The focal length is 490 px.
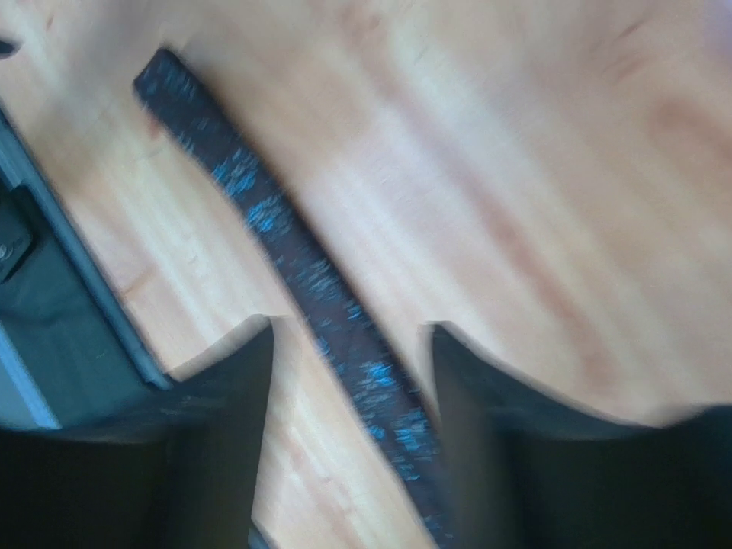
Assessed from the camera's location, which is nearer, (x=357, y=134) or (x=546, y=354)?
(x=546, y=354)

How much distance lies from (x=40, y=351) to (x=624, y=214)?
46.8 centimetres

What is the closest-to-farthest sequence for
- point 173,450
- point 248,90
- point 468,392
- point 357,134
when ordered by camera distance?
point 173,450 < point 468,392 < point 357,134 < point 248,90

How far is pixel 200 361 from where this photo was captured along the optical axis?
362mm

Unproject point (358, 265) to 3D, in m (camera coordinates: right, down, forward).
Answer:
(-0.005, -0.005, 0.299)

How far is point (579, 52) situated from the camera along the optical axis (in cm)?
23.5

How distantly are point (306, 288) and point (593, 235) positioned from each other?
16.2cm

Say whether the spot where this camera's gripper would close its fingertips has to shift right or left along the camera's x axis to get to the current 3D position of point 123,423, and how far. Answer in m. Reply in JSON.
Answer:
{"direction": "left", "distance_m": 0.032}

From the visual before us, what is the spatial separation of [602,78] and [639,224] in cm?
7.2

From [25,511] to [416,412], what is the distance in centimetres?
26.7

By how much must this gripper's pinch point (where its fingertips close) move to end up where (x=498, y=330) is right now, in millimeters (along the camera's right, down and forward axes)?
(76, 14, 121)

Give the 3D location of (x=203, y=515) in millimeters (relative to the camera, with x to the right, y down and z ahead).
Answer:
(-25, 36, 73)

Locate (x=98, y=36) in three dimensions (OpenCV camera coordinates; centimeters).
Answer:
(-19.7, -17.5, 35.4)

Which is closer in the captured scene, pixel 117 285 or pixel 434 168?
pixel 434 168

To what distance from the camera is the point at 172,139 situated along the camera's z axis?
34.1 centimetres

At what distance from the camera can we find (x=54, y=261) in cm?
40.7

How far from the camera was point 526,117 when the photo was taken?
0.249 metres

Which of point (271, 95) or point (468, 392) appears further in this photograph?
point (271, 95)

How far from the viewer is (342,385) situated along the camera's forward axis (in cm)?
30.9

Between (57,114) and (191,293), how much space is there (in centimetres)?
18.7

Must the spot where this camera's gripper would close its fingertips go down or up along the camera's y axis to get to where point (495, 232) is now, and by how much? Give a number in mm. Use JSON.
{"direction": "up", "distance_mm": 39}

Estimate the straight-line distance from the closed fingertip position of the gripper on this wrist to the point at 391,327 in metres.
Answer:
0.149

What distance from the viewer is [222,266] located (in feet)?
1.118

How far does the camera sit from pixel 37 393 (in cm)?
44.1

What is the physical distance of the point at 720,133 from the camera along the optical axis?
21.9cm

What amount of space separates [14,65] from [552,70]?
0.417m

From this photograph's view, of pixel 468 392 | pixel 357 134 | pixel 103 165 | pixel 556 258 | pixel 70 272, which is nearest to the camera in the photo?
pixel 468 392
